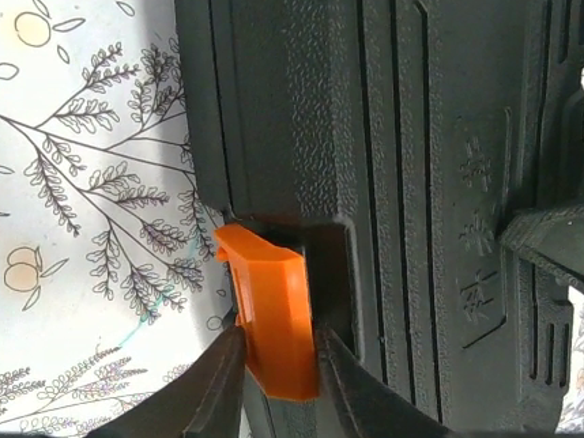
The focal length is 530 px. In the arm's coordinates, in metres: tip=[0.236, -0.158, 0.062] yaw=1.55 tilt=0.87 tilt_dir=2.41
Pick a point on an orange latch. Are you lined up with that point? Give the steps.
Orange latch: at (270, 282)
Where the gripper would land if lowered straight down: (191, 291)
Offset right in the image ≈ -0.011 m (measured parallel to the ground, though from here the point appears right of the landing spot)
Offset up in the image ≈ 0.021 m
Image right, in the arm's axes = (cos(yaw), sin(yaw)) = (cos(1.55), sin(1.55)) = (0.021, 1.000)
Image up, in the arm's axes = (-sin(yaw), cos(yaw)) = (-1.000, 0.021)
Move = offset right × image right + offset up × image up = -0.011 × (0.021, 1.000) + 0.021 × (-1.000, 0.021) = (-0.021, -0.011) m
Goal = tip + move = (0.236, -0.158) + (-0.021, -0.011) = (0.215, -0.169) m
Length of the move = √((-0.021)² + (-0.011)²) = 0.024 m
Lined up (within 0.02 m)? 0.024 ≥ 0.02, so no
